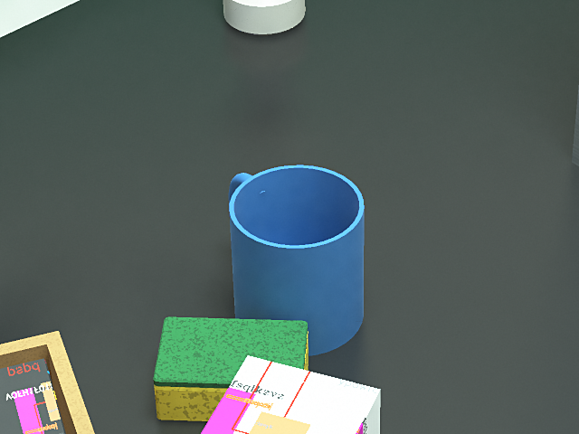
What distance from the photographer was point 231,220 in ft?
3.848

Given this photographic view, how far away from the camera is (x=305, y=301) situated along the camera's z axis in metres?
1.174

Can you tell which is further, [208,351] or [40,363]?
[208,351]

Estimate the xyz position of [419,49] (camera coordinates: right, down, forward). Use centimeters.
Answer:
(10.7, -13.9, 149.2)

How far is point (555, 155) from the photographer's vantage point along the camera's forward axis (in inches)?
54.04

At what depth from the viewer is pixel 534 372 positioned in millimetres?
1186

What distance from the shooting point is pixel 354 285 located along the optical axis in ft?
3.908

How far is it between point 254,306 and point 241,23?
38.8 cm

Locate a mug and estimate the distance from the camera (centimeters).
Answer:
(298, 271), 115.8 centimeters

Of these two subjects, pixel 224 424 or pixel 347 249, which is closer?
pixel 224 424

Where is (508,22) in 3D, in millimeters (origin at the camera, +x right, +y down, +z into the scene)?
(185, -164, 1522)

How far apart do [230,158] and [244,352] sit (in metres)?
0.261

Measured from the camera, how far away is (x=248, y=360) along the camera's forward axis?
903 millimetres

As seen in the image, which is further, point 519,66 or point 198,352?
point 519,66

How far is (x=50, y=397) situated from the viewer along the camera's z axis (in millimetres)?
949

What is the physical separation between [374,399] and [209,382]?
27.0 centimetres

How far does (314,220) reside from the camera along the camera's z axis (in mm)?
1238

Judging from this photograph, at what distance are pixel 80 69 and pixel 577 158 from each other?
41.4 centimetres
